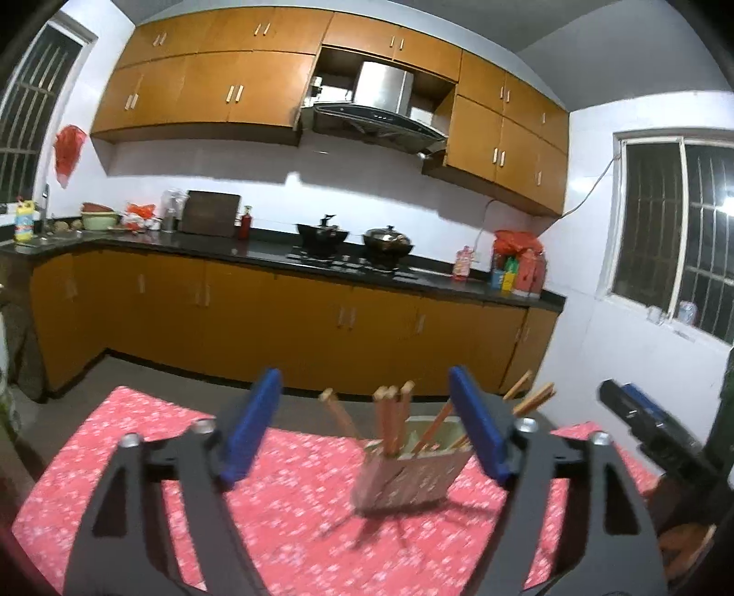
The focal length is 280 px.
| lens-to-surface at (x=200, y=133) distance | 4.5 ft |
| the surface at (x=154, y=165) camera distance | 4.9 ft |
| the surface at (x=341, y=179) camera range | 5.9 ft |
| the surface at (x=264, y=80) or the surface at (x=535, y=245) farther away | the surface at (x=535, y=245) |
| the surface at (x=164, y=234) z-depth | 4.7 ft |
